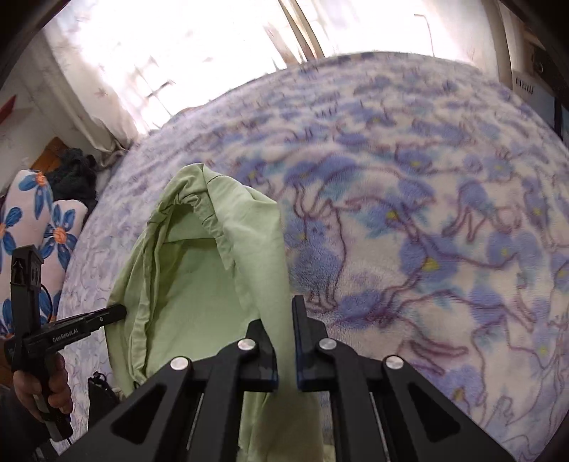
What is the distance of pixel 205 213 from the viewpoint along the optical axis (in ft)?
0.616

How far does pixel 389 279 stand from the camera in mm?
170

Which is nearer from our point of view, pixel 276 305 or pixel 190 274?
pixel 276 305

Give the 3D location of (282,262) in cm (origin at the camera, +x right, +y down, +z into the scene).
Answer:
(-0.1, 1.1, 13.0)

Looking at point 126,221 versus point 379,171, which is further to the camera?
point 126,221

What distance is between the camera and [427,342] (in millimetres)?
131

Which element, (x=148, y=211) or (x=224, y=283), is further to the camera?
(x=148, y=211)

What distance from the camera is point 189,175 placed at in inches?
7.65

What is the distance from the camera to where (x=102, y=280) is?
347mm

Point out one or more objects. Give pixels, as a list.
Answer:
- pillow [39,227]
- blanket stand bright curtains [149,53]

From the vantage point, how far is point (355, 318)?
166 mm

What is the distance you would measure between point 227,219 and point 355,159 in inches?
6.79

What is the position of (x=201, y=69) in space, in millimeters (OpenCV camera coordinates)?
(-362, -751, 657)

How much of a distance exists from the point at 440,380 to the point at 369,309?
90 mm

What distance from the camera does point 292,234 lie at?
22.6 centimetres

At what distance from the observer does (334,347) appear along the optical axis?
0.257 feet

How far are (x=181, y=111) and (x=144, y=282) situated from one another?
968 mm

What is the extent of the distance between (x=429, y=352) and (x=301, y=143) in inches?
11.41
